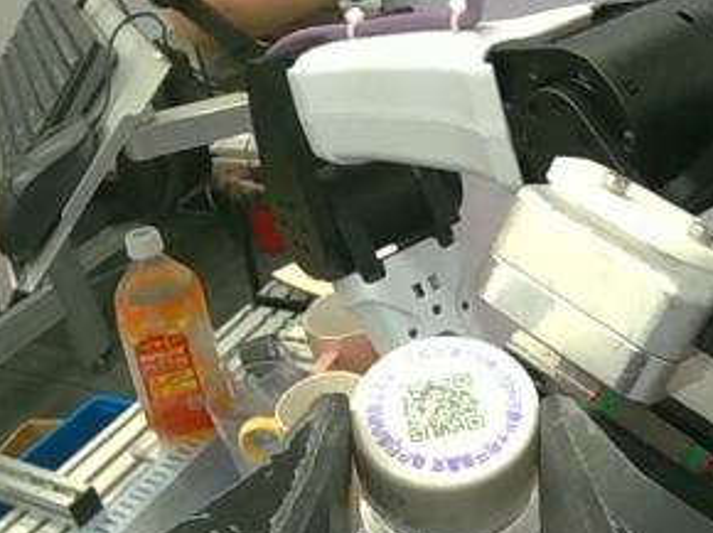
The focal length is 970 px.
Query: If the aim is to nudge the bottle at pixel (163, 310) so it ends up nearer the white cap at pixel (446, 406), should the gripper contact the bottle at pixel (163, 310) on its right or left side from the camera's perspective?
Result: left
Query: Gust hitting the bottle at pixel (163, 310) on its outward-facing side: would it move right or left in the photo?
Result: right
